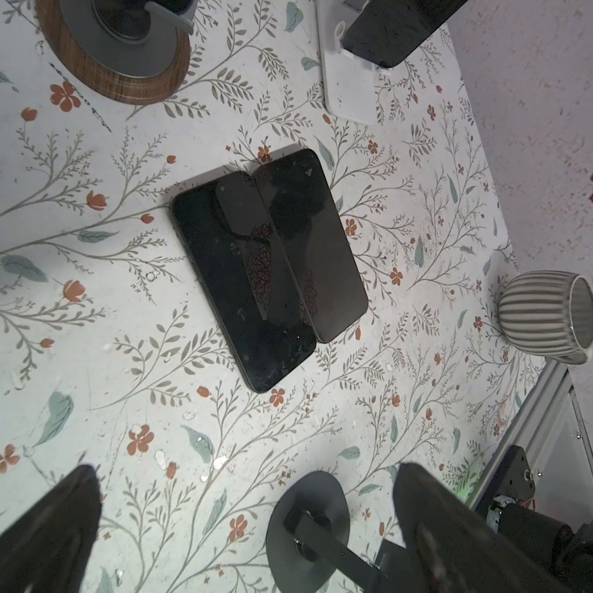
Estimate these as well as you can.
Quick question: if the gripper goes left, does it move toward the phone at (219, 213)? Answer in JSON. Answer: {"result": true}
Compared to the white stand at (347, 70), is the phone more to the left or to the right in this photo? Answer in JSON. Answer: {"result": "left"}
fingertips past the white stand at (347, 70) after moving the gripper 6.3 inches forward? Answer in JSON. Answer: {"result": false}
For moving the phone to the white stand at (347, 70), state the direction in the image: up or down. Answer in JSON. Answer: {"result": "up"}
